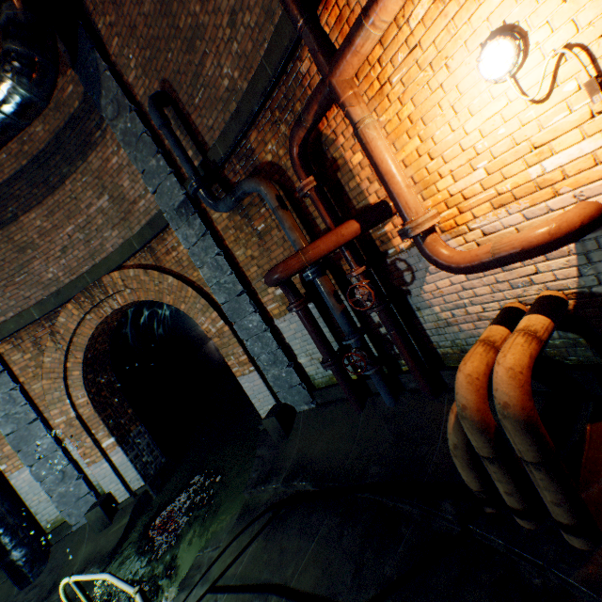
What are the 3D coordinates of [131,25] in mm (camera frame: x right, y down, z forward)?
(-2578, -4178, 4570)

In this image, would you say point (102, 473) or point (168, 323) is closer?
point (102, 473)

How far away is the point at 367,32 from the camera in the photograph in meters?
2.22

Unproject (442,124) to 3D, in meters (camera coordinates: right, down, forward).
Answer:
(1.18, -1.47, 2.51)

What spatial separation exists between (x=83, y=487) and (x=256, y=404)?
162 inches

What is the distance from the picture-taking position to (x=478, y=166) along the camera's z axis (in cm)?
246

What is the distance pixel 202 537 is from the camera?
16.0ft

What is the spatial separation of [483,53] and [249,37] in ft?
9.10

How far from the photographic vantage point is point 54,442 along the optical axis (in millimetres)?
6320

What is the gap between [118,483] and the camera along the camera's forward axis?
21.6ft

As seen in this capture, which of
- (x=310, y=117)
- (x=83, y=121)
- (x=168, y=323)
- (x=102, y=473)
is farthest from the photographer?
(x=168, y=323)

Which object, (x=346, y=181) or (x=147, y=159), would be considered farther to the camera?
(x=147, y=159)

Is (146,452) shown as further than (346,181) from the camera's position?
Yes

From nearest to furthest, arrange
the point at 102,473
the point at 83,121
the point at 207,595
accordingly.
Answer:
the point at 207,595 < the point at 83,121 < the point at 102,473

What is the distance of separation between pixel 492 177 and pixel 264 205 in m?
3.00

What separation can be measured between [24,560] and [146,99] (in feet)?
28.5

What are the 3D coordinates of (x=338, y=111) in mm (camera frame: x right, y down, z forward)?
(392, -2002, 3180)

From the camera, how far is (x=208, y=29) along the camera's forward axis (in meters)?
3.85

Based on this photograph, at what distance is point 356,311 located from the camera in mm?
4340

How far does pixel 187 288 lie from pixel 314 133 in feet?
12.0

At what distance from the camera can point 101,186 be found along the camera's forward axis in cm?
591

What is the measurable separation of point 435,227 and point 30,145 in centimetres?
780

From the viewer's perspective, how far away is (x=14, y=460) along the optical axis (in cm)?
629
